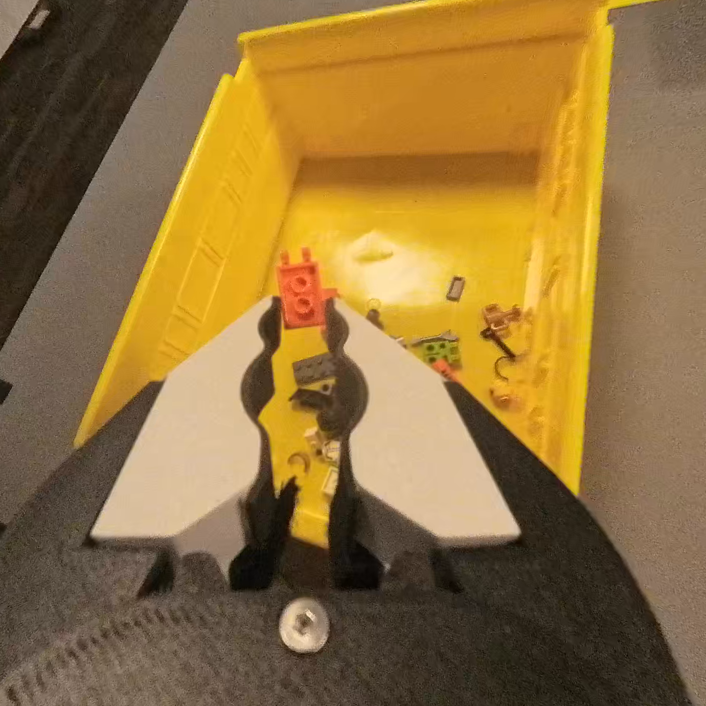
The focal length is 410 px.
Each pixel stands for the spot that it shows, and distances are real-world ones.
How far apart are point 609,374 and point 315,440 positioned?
0.17 metres

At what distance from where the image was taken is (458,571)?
6.3 cm

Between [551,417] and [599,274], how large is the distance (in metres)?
0.14

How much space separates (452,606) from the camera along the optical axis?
0.178ft

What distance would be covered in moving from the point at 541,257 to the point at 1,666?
261 millimetres

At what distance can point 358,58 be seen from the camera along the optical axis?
26.1 centimetres

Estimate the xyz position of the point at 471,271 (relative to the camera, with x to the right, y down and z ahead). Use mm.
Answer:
(76, -54, 282)

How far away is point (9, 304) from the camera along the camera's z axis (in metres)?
1.39

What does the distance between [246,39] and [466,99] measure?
14.9 cm

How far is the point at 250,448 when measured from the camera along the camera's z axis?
7.7 cm

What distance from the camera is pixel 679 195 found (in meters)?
0.27

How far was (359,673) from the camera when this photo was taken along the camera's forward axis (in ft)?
0.15

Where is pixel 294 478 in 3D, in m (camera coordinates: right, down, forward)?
(-0.039, 0.080, 0.260)

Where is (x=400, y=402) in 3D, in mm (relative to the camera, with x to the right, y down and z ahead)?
(9, 11, 92)

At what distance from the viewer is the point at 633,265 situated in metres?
0.26

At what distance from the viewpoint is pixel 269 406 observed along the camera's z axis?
0.929 ft
